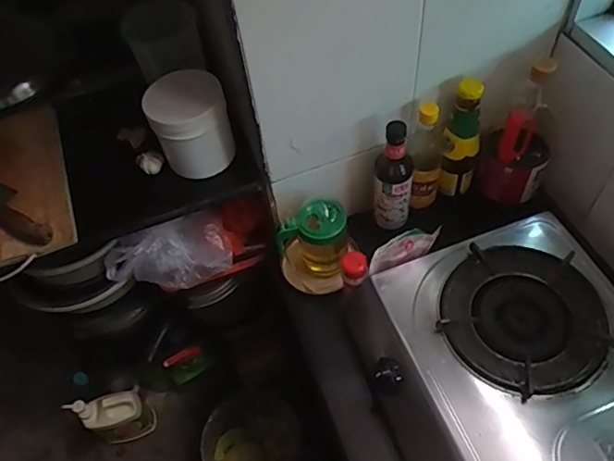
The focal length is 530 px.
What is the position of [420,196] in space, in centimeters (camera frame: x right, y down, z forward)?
(20.7, -6.2, 96.1)

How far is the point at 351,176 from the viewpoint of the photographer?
3.086 ft

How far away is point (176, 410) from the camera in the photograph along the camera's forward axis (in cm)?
150.8

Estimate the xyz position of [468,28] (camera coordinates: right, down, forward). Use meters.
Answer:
(0.241, -0.301, 0.784)

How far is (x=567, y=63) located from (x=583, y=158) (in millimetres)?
158

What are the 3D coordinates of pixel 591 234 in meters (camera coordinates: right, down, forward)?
(0.502, 0.007, 0.928)

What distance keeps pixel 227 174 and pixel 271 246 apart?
7.79 inches

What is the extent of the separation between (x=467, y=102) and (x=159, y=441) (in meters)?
1.23

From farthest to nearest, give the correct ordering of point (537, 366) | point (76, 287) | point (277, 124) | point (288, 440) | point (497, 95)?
point (288, 440), point (76, 287), point (497, 95), point (277, 124), point (537, 366)

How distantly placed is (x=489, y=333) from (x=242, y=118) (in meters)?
0.51

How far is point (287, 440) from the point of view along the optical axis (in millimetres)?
1356

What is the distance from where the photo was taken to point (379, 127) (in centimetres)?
86.7

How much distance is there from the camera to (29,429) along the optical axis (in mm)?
1543

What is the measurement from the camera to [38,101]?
102.0 centimetres

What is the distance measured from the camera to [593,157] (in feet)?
2.84

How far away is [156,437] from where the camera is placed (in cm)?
149.7

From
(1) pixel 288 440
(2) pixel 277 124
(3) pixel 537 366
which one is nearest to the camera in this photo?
(3) pixel 537 366

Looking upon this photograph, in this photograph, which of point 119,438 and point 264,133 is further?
point 119,438

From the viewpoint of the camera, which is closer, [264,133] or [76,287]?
[264,133]

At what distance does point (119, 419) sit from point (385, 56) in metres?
1.13

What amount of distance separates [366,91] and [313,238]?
0.830ft

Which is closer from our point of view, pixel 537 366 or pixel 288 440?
pixel 537 366

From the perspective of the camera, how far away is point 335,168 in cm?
91.6
